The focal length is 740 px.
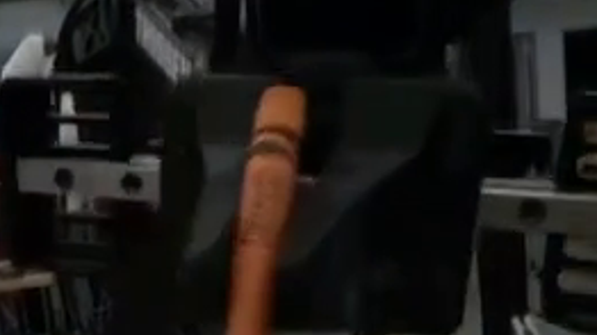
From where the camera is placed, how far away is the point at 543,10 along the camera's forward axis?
189.55 inches

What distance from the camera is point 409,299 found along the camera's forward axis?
0.177 metres

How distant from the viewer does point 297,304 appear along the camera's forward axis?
0.122 metres

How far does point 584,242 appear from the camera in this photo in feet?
0.642

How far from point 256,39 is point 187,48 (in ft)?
0.743

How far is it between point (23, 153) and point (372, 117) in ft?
0.329

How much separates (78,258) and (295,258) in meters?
0.117

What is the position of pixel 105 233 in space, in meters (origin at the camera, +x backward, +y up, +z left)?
(-0.220, -0.020, 0.059)

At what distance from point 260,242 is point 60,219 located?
4.66 inches

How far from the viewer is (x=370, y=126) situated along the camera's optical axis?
6.90 inches

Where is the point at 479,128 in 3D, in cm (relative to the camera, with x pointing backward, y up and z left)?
(-17.5, 0.8, -4.0)

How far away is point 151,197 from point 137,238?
17 millimetres

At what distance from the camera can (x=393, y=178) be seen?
16.1 centimetres

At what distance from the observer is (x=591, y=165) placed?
0.194 metres

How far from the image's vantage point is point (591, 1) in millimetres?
4874

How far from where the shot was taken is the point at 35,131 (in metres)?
0.208

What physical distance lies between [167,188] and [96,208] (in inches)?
1.63

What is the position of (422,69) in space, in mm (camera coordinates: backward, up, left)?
(-209, 26, -33)
